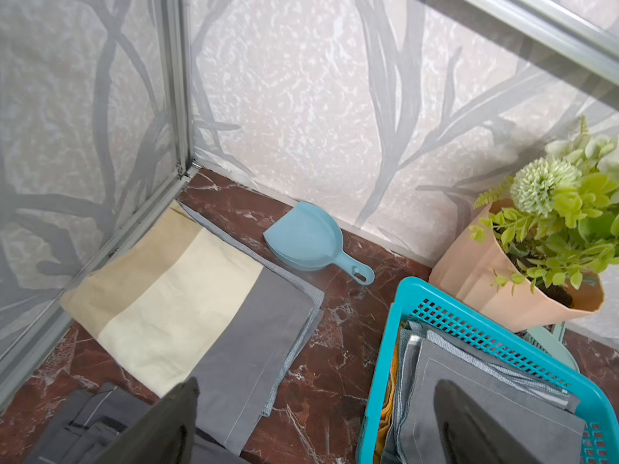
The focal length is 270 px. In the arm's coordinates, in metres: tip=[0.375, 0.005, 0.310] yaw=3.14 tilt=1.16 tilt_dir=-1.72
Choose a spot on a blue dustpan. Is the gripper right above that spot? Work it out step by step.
Blue dustpan: at (303, 238)
Where the gripper would land: (236, 446)
Gap right in the picture ≈ 0.075 m
Gap up in the picture ≈ 0.304 m
Picture right, in the arm's axes = (cos(yaw), sin(yaw)) = (cos(3.14), sin(3.14)) = (-1.000, 0.002)
Picture up, in the arm's axes = (-sin(yaw), cos(yaw)) = (-0.002, -1.000)
Move = gap right · picture right + gap up · picture up = 0.075 · (-1.000, 0.002) + 0.304 · (-0.002, -1.000) = (-0.076, -0.304) m
Target = tip + move = (0.375, 0.005) + (-0.076, -0.304) = (0.299, -0.299) m
Length of the move = √((-0.076)² + (-0.304)²) = 0.313 m
Lined up (within 0.02 m)? 0.313 ≥ 0.02, so no
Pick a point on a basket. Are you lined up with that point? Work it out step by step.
Basket: at (422, 304)
Where the gripper would land: (236, 446)
Gap right in the picture ≈ 0.249 m
Gap up in the picture ≈ 0.170 m
Picture right, in the arm's axes = (cos(yaw), sin(yaw)) = (cos(3.14), sin(3.14)) = (-1.000, 0.002)
Picture up, in the arm's axes = (-sin(yaw), cos(yaw)) = (-0.002, -1.000)
Move = gap right · picture right + gap up · picture up = 0.249 · (-1.000, 0.002) + 0.170 · (-0.002, -1.000) = (-0.249, -0.170) m
Target = tip + move = (0.375, 0.005) + (-0.249, -0.170) = (0.126, -0.165) m
Length of the move = √((-0.249)² + (-0.170)²) = 0.301 m
Lined up (within 0.02 m)? 0.301 ≥ 0.02, so no
